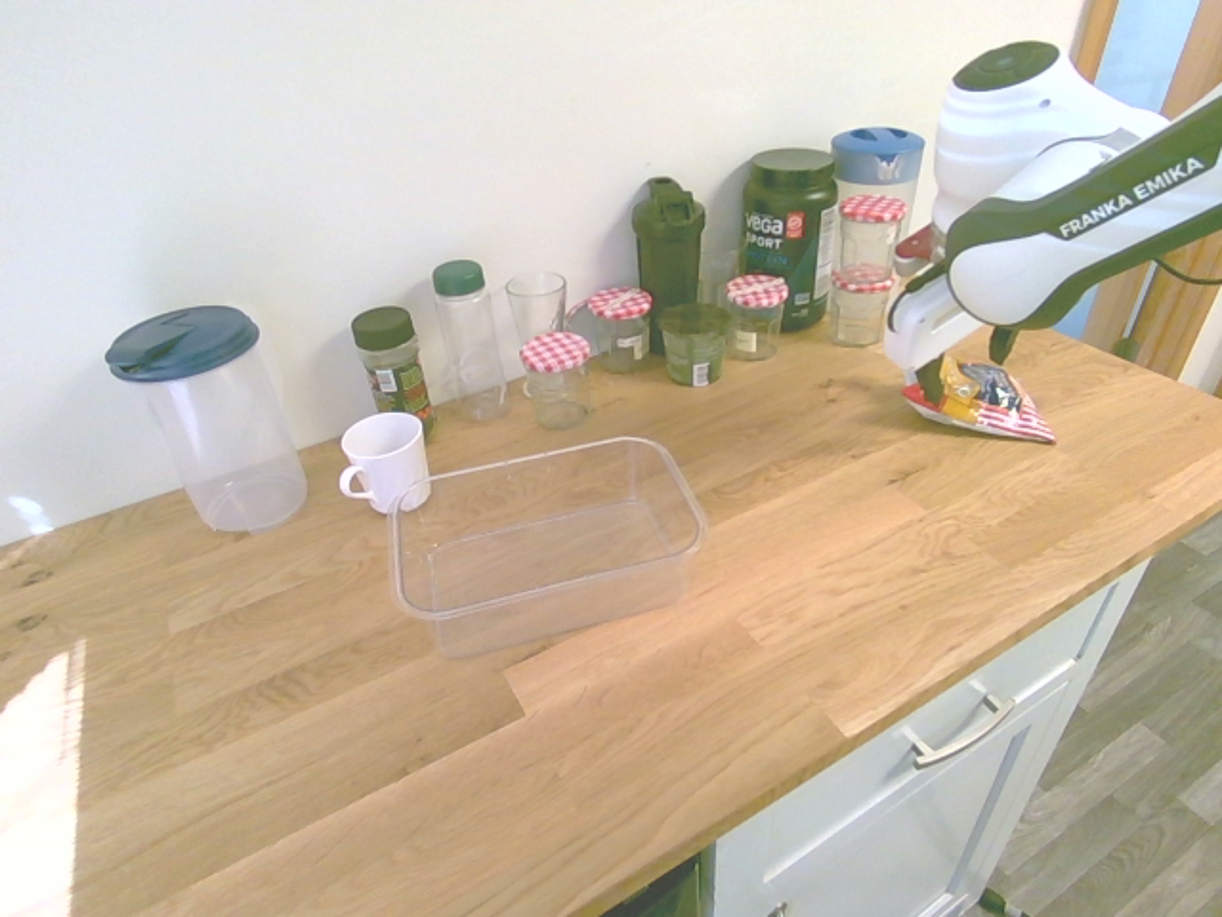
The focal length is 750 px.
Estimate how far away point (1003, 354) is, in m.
0.789
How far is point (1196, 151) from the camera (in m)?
0.380
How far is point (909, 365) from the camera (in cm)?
69.5
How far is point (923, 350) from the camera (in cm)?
68.9
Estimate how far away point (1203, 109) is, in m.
0.375
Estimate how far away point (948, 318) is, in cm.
68.0
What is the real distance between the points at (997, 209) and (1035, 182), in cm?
3.6
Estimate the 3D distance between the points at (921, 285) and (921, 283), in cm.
0.2
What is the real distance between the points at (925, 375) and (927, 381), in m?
0.009
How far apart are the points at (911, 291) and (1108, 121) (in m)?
0.181
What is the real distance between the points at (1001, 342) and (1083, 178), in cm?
36.9
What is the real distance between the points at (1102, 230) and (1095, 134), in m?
0.118
